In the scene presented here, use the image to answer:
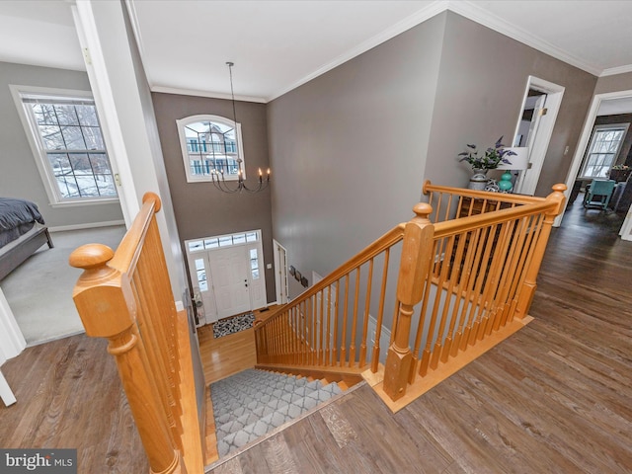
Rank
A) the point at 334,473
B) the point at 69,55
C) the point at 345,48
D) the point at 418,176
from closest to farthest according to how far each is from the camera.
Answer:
the point at 334,473, the point at 418,176, the point at 345,48, the point at 69,55

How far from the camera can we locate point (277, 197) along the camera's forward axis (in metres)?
5.45

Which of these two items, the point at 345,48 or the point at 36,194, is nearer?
the point at 345,48

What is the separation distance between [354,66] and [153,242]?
273 cm

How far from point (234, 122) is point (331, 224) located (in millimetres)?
3195

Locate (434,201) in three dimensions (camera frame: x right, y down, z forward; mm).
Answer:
(1135, -337, 2355)

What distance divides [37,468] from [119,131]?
1809 mm

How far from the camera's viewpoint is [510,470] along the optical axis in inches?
40.7

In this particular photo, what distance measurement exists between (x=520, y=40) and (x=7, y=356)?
500cm

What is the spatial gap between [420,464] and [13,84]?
6.57m

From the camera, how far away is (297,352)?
275 cm

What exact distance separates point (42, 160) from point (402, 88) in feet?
19.0

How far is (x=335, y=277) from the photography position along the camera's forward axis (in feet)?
5.35

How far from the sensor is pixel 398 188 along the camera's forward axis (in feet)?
8.01

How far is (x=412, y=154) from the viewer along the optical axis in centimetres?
226

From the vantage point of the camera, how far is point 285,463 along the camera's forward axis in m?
1.07

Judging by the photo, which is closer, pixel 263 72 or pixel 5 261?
pixel 5 261

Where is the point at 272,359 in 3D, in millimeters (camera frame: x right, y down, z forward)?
(-658, 1841, 3666)

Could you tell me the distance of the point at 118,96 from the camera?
5.14 ft

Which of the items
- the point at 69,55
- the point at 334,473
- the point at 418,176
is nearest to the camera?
the point at 334,473

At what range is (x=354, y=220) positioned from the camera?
3.15 m

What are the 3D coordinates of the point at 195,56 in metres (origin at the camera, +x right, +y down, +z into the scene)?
(-1.45, -2.16, 2.93)

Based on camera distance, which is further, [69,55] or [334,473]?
[69,55]
